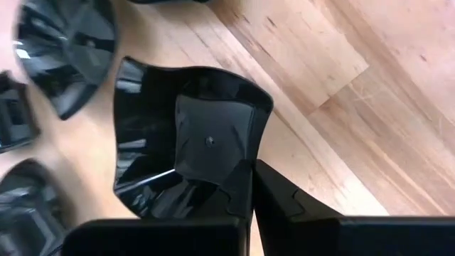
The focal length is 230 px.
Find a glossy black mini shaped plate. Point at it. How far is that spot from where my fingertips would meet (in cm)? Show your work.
Where the fingertips would meet: at (252, 167), depth ≈ 10.9 cm
Glossy black mini shaped plate: at (65, 43), depth ≈ 15.0 cm
Ahead = object depth - fingertip depth = 15.0 - 10.9 = 4.1 cm
Right of the fingertips ≈ -11.9 cm
Down from the fingertips ≈ -7.5 cm
Straight-line distance = √(ahead² + right² + down²) = √(4.1² + (-11.9)² + (-7.5)²) = 14.7 cm
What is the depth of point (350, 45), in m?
0.125
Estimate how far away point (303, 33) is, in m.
0.132
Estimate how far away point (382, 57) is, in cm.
12.2
